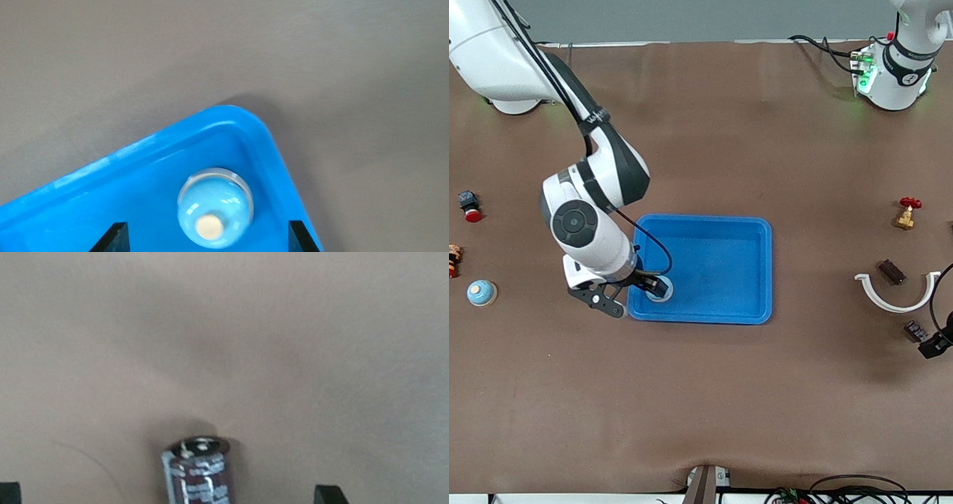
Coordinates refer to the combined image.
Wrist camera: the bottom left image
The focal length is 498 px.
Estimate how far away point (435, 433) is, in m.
0.223
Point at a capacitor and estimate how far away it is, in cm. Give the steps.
Location: (201, 498)
Edge pixels: (169, 502), (234, 495)
Span in pixels = sqrt((234 - 169)^2 + (502 - 495)^2) = 65 px
True span ≈ 2.8 cm
Depth = focal length * true span / span in pixels = 498 * 2.8 / 65 = 21.5 cm
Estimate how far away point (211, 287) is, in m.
0.221
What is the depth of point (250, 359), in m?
0.225
